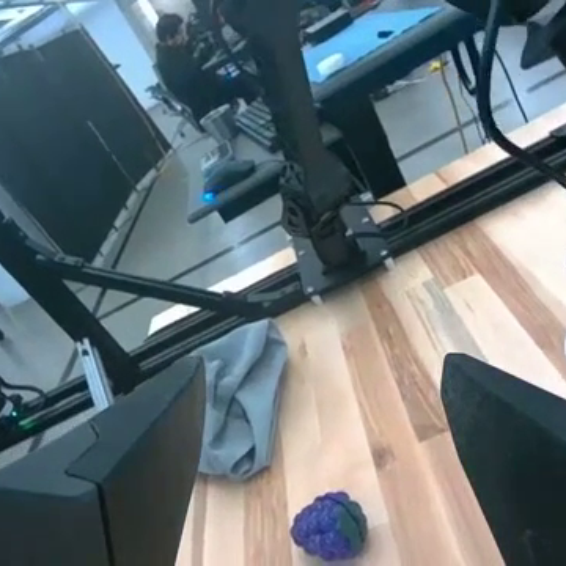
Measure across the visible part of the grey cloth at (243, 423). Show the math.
Actual size ~ 17.1 cm
Opposite edges: (240, 328), (246, 478)
Apparent size = sqrt((246 - 240)**2 + (478 - 328)**2) = 150 px
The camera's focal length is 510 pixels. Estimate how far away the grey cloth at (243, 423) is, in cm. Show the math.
Distance = focal length * actual size / apparent size = 510 * 17.1 / 150 = 58.1 cm
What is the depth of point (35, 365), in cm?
326.4
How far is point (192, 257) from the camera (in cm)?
347.0
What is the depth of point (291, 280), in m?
0.750
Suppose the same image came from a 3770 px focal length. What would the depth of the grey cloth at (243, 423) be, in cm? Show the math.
Distance = focal length * actual size / apparent size = 3770 * 17.1 / 150 = 429.8 cm
